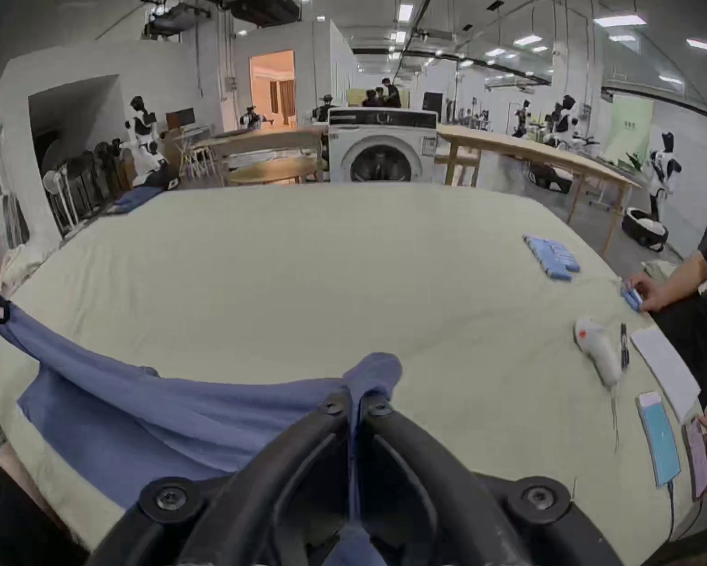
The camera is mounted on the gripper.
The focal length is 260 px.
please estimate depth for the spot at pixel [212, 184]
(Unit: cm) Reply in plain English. The spot at pixel [212, 184] sits 310.8 centimeters from the camera.
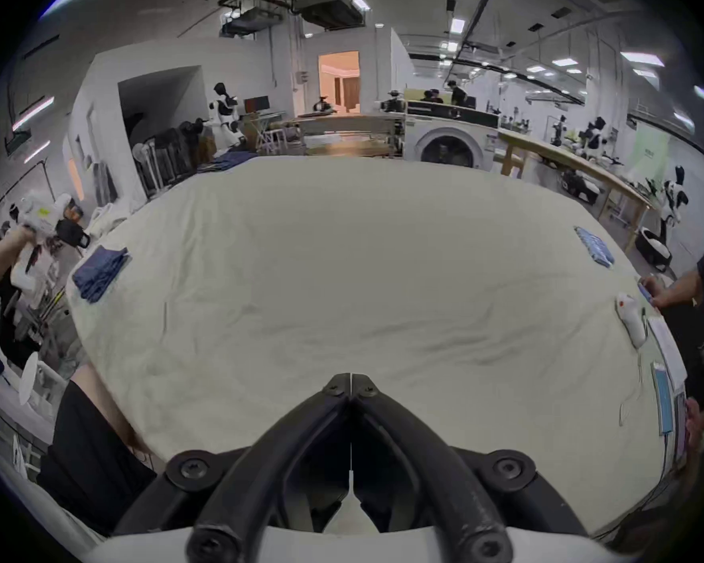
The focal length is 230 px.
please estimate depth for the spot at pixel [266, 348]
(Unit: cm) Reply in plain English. The spot at pixel [266, 348] sits 25.3 centimeters from the camera.
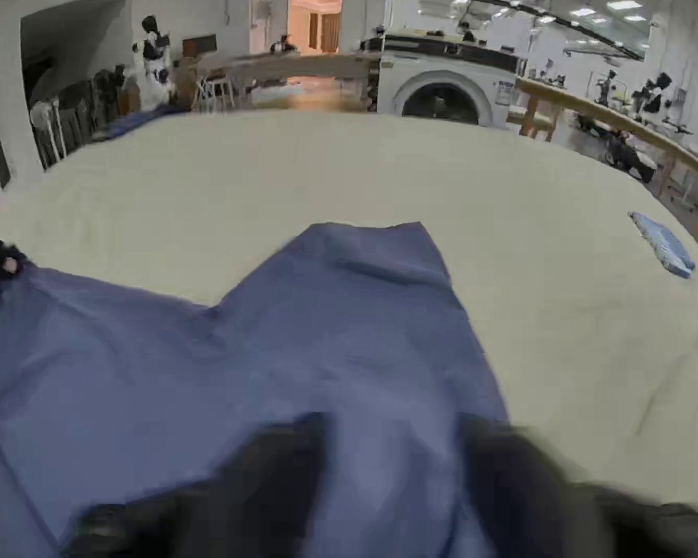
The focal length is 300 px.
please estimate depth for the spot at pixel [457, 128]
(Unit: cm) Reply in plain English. The spot at pixel [457, 128] sits 70.5 centimeters from the camera.
